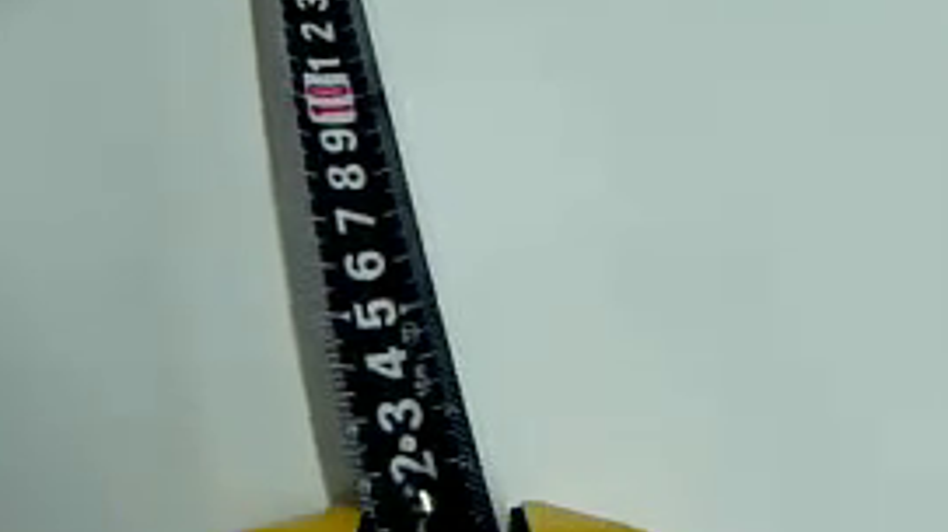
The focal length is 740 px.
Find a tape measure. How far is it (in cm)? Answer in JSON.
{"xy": [362, 292], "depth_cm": 13.8}
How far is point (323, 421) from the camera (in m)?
0.135
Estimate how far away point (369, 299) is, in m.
0.137
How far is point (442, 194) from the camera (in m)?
0.164
